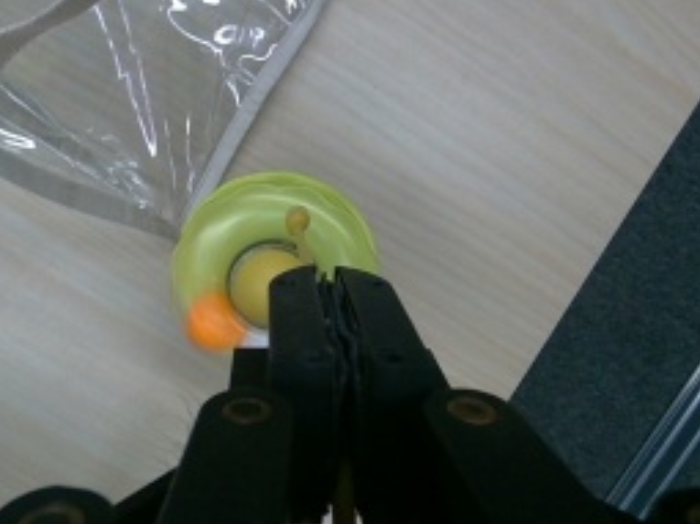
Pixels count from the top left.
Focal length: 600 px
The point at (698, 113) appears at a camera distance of 109.4 cm.
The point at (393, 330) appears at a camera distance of 9.1 cm.
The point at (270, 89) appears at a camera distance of 33.3 cm.
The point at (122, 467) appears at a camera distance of 33.9 cm.
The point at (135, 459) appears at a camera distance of 34.0 cm.
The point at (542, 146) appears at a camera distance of 37.2 cm.
